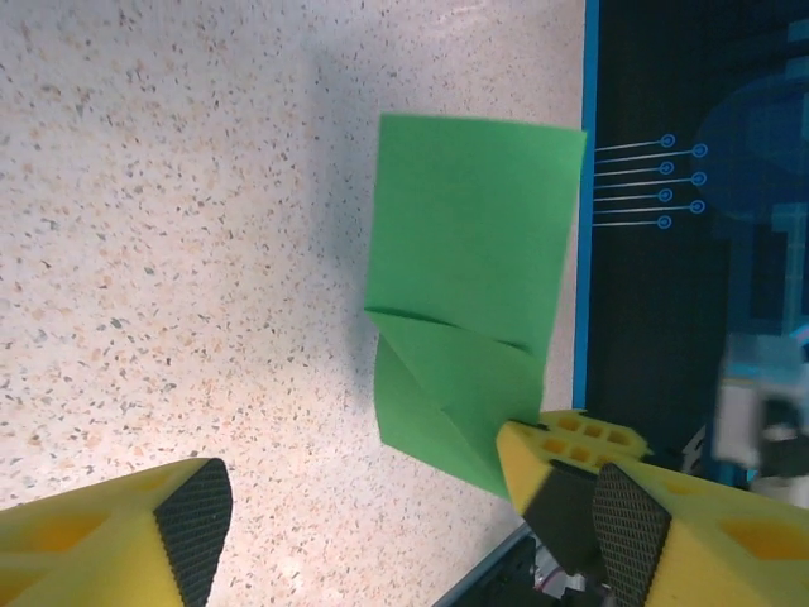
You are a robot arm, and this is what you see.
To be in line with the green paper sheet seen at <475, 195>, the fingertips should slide 2.9 centimeters to the right.
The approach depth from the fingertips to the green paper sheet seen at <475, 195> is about 15.9 centimeters.
